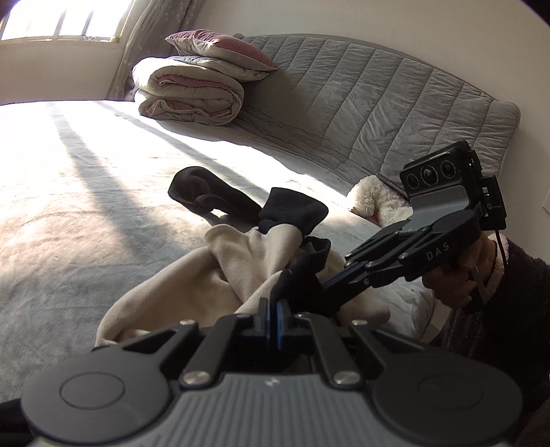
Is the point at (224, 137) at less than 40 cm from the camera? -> no
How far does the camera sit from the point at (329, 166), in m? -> 0.949 m
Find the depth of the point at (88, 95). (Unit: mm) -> 1647 mm
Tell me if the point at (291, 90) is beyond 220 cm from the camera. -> no
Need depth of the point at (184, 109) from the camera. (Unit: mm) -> 1022 mm
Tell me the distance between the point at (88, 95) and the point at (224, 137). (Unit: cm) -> 193.0 cm
